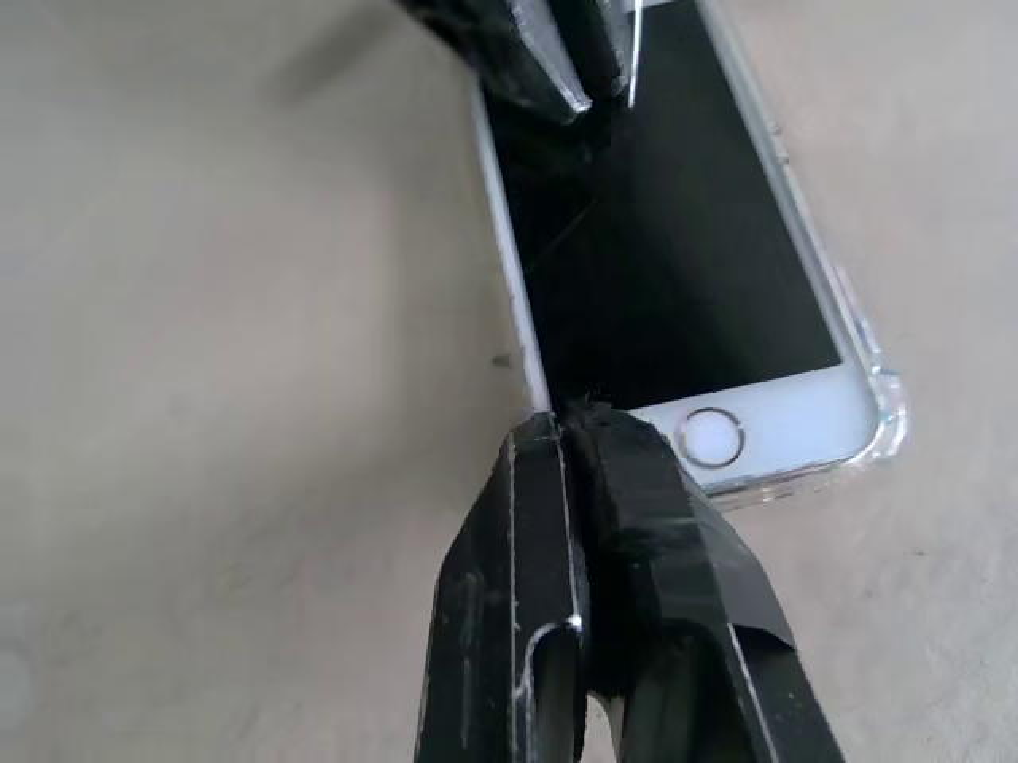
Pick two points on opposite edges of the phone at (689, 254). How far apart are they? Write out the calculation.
Actual size ≈ 5.6 cm
Endpoints: (515, 317), (803, 213)
Size in pixels = √((803 - 515)² + (317 - 213)²) = 306 px
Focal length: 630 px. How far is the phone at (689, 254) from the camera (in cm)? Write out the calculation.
Distance = focal length × actual size / size in pixels = 630 × 5.6 / 306 = 11.5 cm
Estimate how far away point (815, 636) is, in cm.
9.8
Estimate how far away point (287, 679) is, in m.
0.107
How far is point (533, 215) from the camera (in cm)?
11.6
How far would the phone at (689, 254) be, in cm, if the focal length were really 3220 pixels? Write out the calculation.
Distance = focal length × actual size / size in pixels = 3220 × 5.6 / 306 = 58.9 cm
